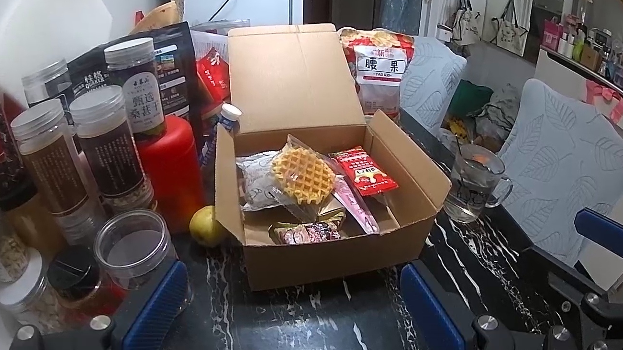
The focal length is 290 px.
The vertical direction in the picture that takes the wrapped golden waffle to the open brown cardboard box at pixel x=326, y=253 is down.
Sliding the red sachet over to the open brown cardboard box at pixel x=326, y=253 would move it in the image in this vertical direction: down.
